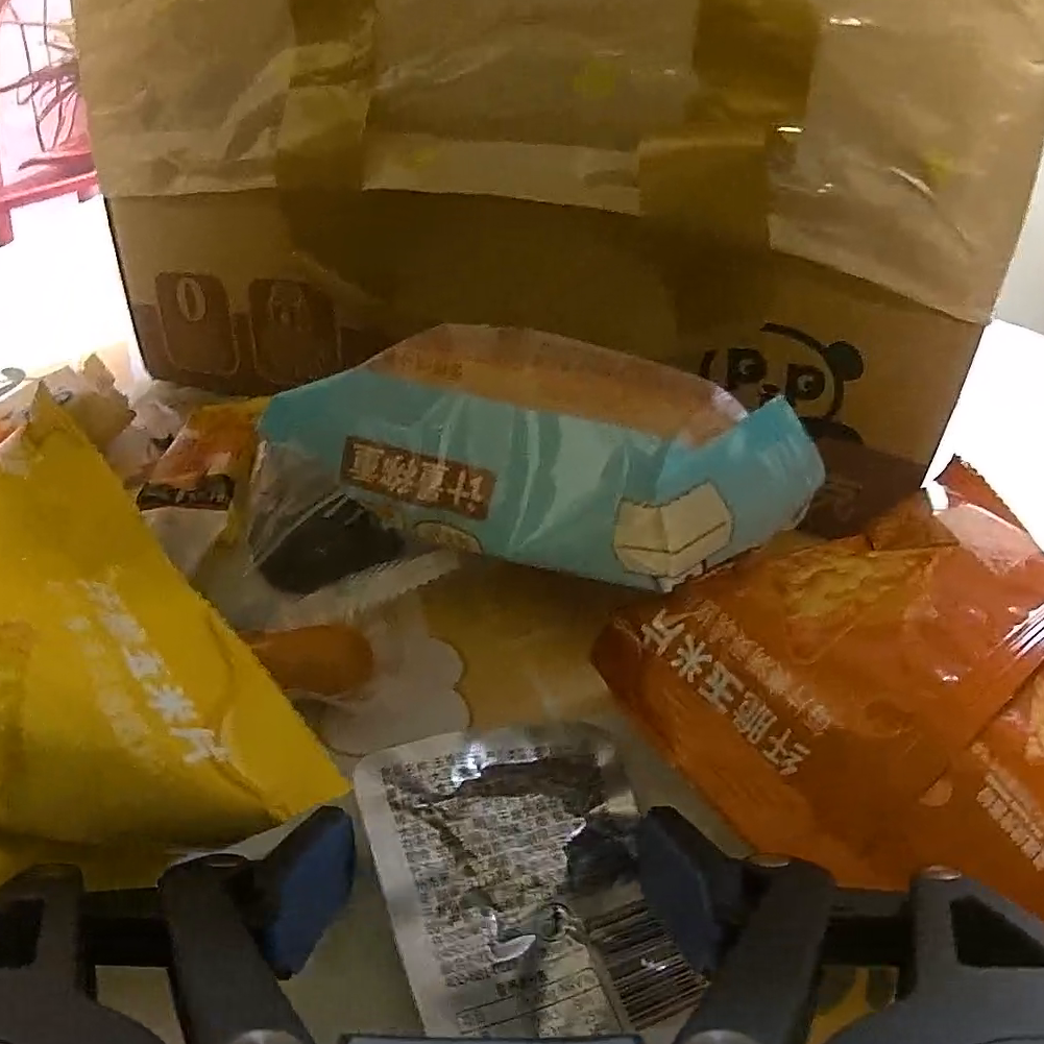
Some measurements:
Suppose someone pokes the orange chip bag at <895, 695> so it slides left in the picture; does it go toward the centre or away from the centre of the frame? toward the centre
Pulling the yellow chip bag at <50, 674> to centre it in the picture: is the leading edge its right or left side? right
